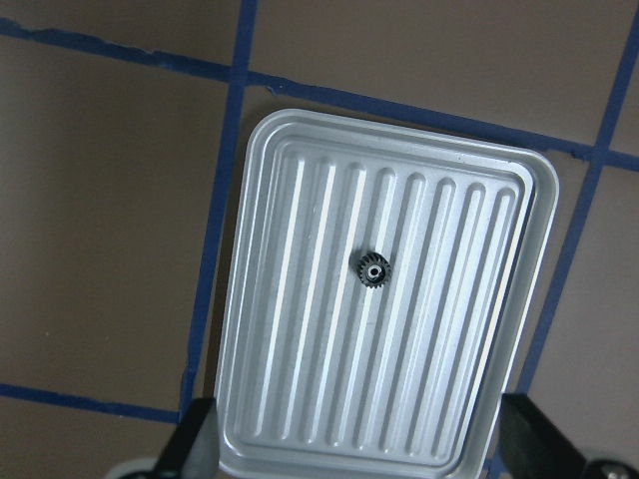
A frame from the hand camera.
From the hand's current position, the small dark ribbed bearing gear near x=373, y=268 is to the right.
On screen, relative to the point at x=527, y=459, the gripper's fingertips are higher.
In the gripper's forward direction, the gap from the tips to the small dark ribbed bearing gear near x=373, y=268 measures 152 millimetres.
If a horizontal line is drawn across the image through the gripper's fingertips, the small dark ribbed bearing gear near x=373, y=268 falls above it.
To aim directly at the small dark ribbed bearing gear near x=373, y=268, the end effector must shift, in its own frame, up.
